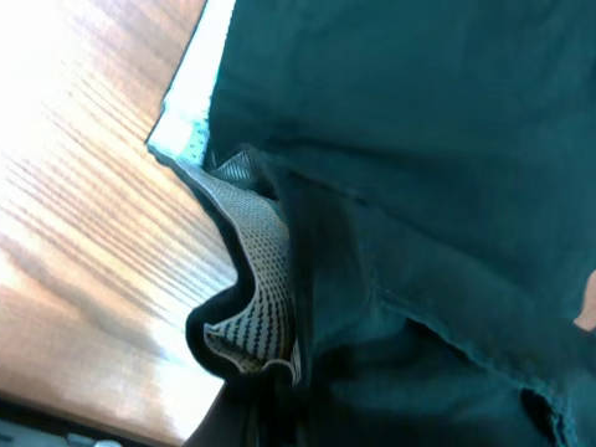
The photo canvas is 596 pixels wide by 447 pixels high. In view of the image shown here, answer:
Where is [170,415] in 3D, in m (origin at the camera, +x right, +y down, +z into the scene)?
(-0.118, 0.177, 0.365)

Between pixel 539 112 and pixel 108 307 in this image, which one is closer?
pixel 108 307

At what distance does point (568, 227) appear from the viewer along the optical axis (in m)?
0.426

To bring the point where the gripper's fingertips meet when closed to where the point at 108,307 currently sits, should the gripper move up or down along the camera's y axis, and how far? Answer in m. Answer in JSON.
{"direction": "down", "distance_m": 0.029}

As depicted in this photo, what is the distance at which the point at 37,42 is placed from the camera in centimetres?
20.8

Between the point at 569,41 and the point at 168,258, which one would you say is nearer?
the point at 168,258

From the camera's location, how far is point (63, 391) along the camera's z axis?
1.028 ft

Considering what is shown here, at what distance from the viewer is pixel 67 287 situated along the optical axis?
0.902 ft

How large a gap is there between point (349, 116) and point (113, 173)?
0.165 meters

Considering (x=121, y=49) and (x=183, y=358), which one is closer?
(x=121, y=49)

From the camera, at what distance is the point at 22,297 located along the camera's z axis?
0.875ft

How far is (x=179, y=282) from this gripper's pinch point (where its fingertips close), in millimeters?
227

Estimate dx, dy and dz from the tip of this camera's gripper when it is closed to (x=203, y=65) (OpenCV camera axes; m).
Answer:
(-0.053, -0.130, 0.148)

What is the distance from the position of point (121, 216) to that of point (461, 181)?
27.4 centimetres

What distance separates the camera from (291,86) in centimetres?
26.7

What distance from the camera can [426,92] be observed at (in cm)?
30.3

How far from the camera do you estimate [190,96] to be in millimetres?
248

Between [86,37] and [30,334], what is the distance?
0.687ft

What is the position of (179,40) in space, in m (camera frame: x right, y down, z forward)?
(-0.070, -0.107, 0.232)

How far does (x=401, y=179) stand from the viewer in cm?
32.7

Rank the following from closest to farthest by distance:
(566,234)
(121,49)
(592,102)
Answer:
(121,49) < (592,102) < (566,234)

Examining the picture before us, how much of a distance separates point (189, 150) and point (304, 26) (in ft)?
0.353

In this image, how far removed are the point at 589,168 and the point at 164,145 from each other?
0.398 m

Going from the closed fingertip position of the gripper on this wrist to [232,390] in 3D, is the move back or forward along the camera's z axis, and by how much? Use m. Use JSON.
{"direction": "back", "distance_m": 0.024}

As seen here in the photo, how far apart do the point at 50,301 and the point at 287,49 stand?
237mm

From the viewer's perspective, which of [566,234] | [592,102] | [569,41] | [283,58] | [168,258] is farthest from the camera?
[566,234]

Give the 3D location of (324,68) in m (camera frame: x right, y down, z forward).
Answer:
(0.017, -0.103, 0.269)
